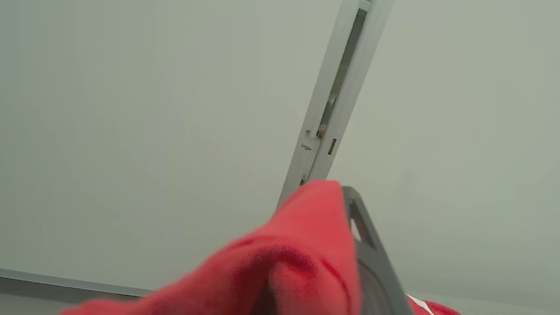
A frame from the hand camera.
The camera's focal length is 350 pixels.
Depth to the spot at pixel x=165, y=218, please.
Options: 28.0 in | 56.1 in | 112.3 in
28.0 in
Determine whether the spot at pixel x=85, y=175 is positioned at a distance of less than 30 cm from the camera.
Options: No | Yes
No
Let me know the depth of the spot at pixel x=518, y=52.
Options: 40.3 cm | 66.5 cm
66.5 cm
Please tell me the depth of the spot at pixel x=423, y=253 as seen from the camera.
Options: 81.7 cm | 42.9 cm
81.7 cm
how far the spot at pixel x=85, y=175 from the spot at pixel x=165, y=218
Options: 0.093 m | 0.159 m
0.159 m
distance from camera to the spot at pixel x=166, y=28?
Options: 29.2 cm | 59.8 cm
59.8 cm
